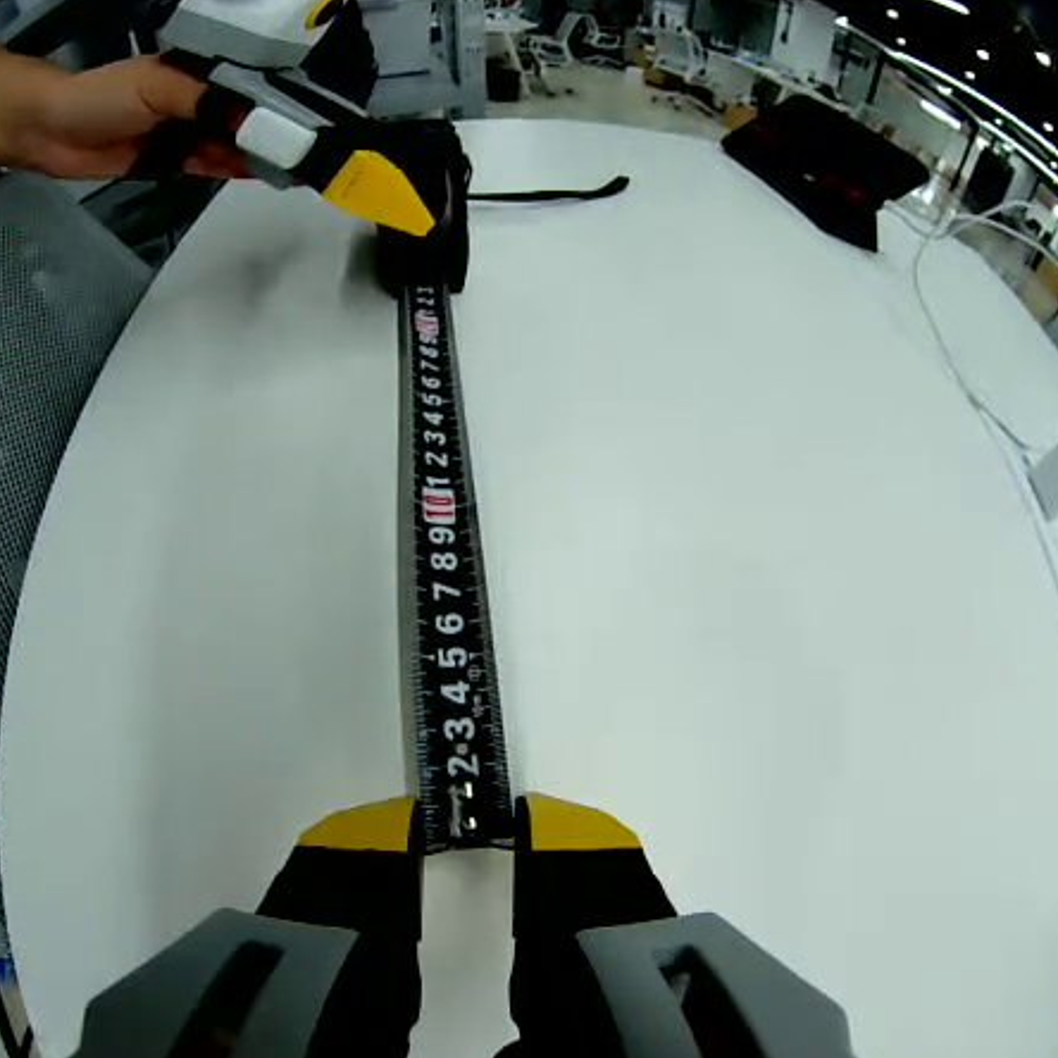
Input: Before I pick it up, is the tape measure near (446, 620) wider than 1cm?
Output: yes
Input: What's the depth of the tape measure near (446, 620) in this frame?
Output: around 13.4cm
